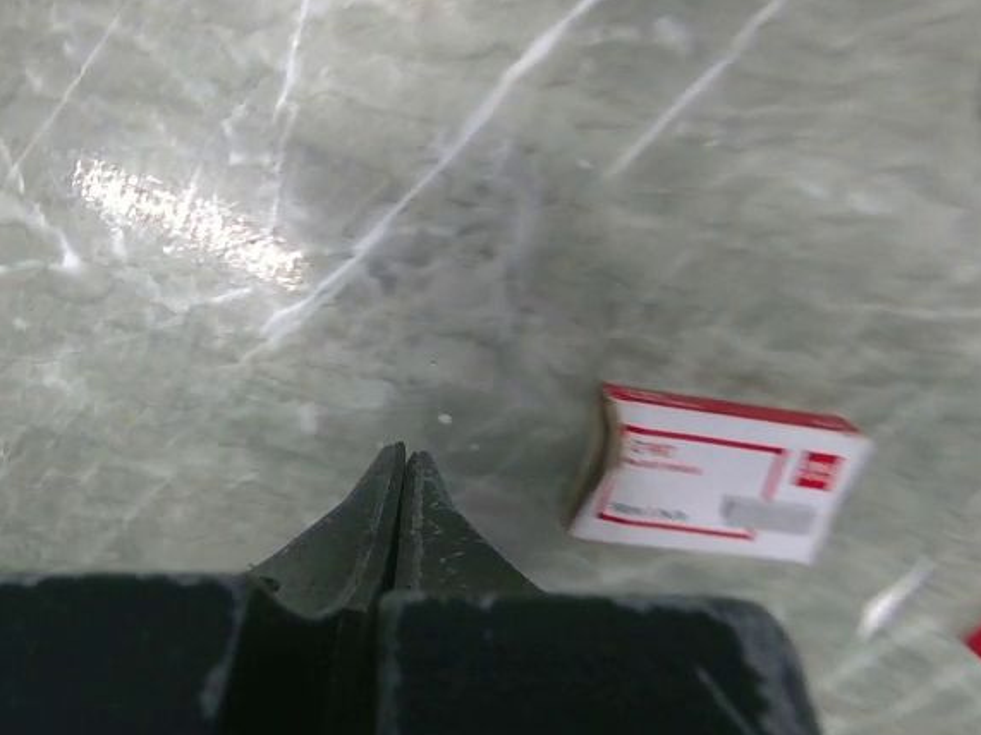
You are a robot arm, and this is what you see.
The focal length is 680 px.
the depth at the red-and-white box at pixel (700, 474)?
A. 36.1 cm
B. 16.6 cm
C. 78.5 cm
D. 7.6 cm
B. 16.6 cm
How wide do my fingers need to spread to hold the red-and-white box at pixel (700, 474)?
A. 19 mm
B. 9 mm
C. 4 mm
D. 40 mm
D. 40 mm
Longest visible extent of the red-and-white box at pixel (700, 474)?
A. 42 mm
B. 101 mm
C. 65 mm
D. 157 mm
C. 65 mm
